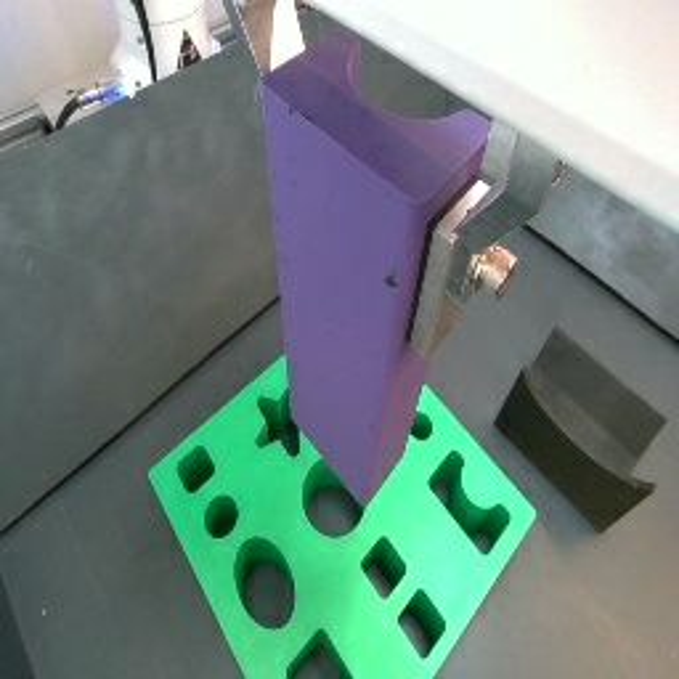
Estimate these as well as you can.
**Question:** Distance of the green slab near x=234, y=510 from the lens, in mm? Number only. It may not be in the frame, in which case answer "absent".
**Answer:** 347

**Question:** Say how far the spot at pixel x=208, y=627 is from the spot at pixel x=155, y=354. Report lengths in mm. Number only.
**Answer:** 199

